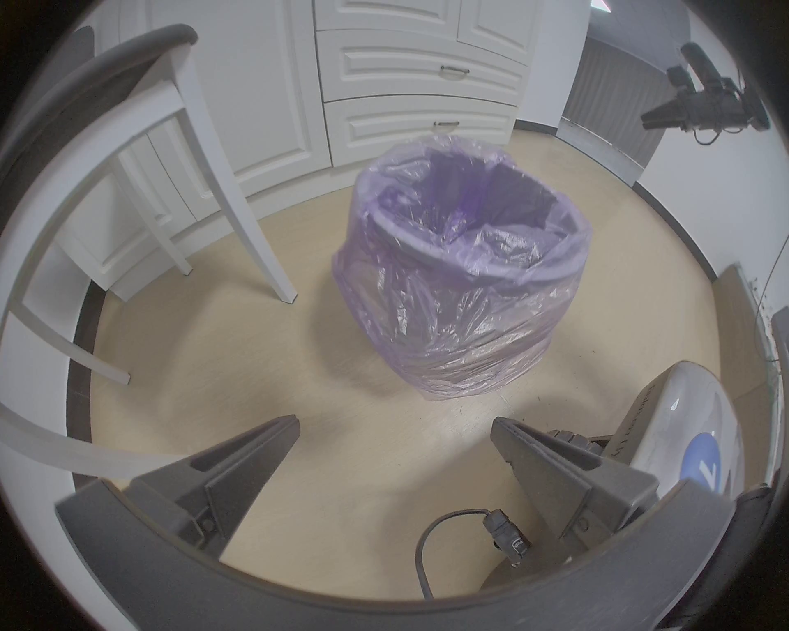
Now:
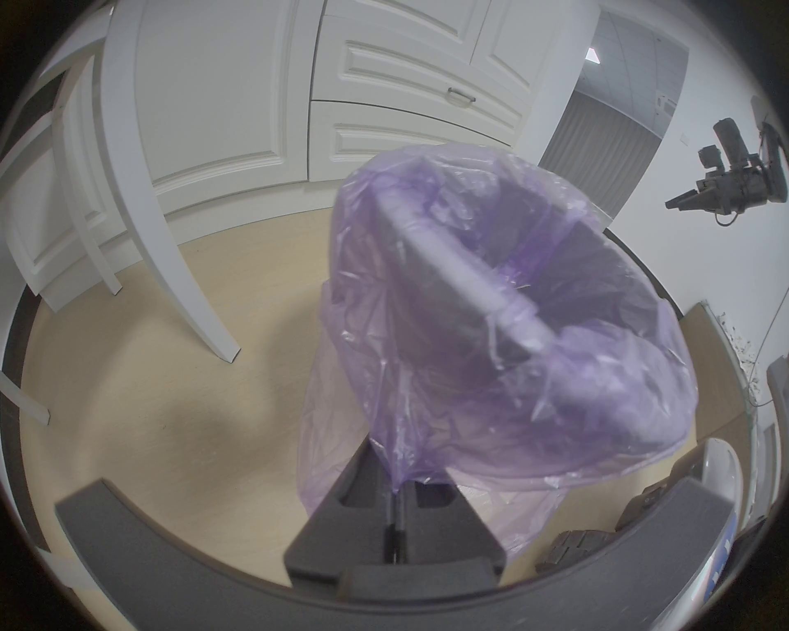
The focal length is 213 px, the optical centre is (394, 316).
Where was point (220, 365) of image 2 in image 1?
[283, 307]
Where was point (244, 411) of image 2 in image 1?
[303, 332]
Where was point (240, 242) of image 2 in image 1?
[286, 222]
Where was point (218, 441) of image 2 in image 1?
[285, 353]
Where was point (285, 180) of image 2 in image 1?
[314, 169]
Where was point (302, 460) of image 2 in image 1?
[342, 358]
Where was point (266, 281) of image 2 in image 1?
[311, 248]
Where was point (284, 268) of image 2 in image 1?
[323, 237]
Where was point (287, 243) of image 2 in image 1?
[323, 218]
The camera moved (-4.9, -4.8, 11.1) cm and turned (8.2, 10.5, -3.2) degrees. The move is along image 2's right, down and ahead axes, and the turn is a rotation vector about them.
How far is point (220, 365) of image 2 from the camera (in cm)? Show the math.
Match in image 1: (283, 307)
Lens distortion: too large to triangulate
Estimated depth ≈ 23.2 cm
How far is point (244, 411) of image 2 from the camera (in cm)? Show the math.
Match in image 1: (303, 332)
Lens distortion: too large to triangulate
Estimated depth ≈ 20.9 cm
